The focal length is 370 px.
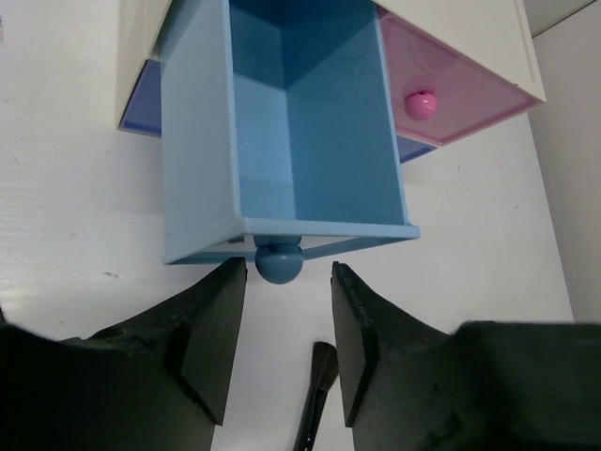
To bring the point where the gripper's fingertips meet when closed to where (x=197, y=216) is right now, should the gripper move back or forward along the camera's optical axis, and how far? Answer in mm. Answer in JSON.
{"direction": "back", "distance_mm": 32}

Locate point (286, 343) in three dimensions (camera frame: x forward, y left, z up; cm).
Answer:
(27.0, 1.0, -8.4)

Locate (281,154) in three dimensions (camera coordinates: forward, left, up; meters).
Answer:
(0.196, 0.010, 0.039)

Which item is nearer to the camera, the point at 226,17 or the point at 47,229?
the point at 226,17

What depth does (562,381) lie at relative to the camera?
0.031m

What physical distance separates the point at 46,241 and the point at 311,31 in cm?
17.9

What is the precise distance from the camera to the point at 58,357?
4.3cm

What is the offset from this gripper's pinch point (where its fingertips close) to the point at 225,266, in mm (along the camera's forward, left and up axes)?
(-16, 21, 3)

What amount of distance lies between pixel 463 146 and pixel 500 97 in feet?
0.919

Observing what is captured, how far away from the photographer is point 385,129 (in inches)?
5.82

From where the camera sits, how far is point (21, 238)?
7.53 inches

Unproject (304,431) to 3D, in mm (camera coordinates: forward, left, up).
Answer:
(257, -3, -142)

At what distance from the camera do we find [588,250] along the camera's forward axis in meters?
0.617

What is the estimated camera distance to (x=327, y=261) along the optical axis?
308mm

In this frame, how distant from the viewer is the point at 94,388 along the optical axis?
0.051 metres

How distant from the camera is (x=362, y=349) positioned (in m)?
0.080

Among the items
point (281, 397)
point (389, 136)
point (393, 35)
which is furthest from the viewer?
point (281, 397)

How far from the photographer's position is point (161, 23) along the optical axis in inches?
5.85

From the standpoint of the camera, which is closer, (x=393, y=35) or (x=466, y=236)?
(x=393, y=35)

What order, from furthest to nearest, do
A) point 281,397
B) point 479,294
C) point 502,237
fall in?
point 502,237 → point 479,294 → point 281,397

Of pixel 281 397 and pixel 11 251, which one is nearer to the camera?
pixel 11 251

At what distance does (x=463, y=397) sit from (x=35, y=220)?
0.740 feet

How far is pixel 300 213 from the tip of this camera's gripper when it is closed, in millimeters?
46

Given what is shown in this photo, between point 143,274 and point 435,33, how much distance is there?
0.670 feet

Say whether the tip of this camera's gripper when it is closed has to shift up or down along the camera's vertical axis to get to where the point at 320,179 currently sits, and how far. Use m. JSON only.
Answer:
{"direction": "up", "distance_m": 0.040}

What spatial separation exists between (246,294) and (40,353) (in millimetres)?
221

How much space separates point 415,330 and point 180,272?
0.612 ft
